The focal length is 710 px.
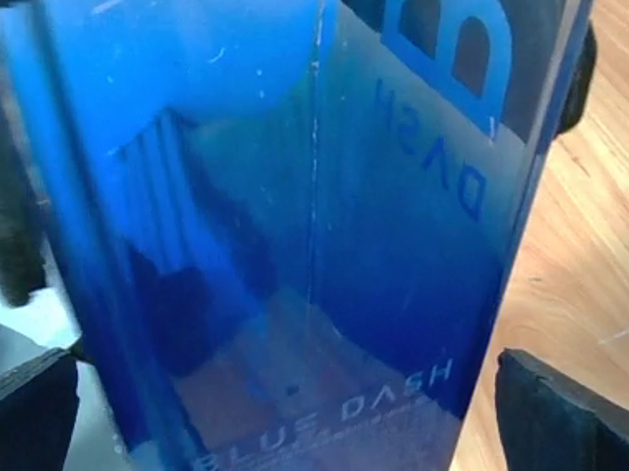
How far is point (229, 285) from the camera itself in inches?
3.55

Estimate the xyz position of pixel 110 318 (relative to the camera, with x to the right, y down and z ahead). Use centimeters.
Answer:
(-2.4, 1.0, 8.4)

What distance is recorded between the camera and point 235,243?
87 mm

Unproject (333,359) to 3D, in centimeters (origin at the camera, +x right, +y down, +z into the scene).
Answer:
(0.3, 1.9, 11.0)

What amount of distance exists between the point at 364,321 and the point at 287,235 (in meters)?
0.02

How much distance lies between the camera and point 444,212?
0.10m

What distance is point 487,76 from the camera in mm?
89

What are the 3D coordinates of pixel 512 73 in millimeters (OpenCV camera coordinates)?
(25, -20, 89)

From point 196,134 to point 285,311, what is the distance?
0.03 meters

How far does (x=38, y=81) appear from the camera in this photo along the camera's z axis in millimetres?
66

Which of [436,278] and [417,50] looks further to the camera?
[436,278]

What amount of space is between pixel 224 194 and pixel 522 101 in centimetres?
4.0

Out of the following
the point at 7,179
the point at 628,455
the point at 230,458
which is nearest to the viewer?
the point at 7,179

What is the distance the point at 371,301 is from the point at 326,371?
0.01 m

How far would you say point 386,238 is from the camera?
0.324 feet

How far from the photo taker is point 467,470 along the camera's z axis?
0.41 m

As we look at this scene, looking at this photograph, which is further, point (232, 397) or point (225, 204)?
point (232, 397)

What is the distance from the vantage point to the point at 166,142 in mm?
75

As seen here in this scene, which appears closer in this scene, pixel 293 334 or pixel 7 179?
pixel 7 179

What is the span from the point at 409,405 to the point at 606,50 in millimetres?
453

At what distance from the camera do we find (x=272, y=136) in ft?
0.27

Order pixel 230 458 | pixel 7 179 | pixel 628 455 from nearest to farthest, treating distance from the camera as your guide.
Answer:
pixel 7 179, pixel 628 455, pixel 230 458
